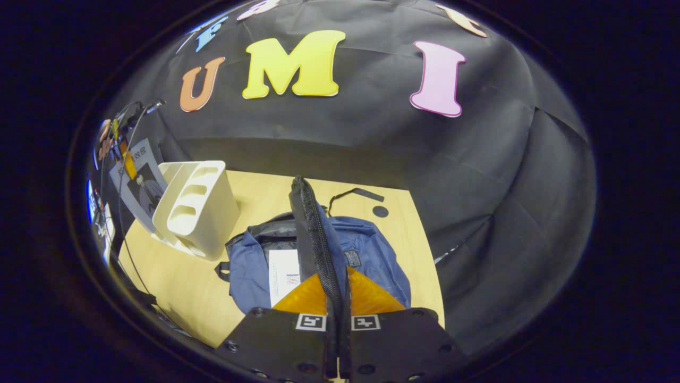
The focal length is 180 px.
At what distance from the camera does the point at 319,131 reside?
0.526 m

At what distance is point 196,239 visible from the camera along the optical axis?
11.20 inches

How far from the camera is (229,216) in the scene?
0.451 metres

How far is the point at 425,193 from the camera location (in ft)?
2.076

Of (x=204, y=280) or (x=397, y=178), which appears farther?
(x=397, y=178)

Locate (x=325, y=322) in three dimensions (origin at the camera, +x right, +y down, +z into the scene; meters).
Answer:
(-0.005, 0.061, 0.066)

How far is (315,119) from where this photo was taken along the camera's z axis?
498 mm

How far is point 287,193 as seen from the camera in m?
0.624

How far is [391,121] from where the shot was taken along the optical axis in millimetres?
459

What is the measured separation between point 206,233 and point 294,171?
444 mm

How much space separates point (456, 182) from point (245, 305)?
0.785 meters

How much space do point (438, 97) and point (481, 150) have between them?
268 millimetres

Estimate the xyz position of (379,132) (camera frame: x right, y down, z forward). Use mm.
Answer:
(132, -269, 493)

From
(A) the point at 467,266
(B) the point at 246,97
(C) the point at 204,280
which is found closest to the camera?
(C) the point at 204,280

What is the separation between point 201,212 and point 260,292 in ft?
0.778

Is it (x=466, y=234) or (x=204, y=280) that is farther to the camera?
(x=466, y=234)

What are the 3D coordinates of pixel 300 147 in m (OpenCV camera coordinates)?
(-0.128, -0.243, 0.576)

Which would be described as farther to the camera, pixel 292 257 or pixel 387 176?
pixel 387 176

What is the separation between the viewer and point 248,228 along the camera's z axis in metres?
0.410

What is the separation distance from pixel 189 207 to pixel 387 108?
0.620 meters

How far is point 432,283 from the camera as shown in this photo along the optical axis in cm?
36.7

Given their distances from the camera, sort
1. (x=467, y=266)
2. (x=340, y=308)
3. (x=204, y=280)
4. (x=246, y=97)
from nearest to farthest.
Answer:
(x=340, y=308) < (x=204, y=280) < (x=246, y=97) < (x=467, y=266)

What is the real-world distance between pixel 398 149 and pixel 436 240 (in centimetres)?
57.3
